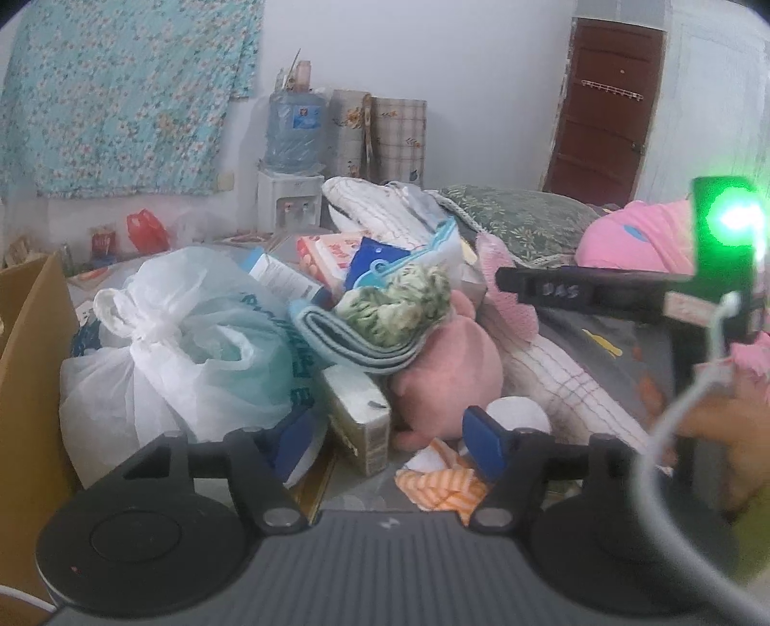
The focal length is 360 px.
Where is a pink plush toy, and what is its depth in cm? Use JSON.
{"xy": [455, 372], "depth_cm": 25.5}
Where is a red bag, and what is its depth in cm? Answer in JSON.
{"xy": [148, 233], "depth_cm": 132.9}
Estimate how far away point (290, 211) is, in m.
1.57
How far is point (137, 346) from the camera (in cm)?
18.7
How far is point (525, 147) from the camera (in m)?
2.24
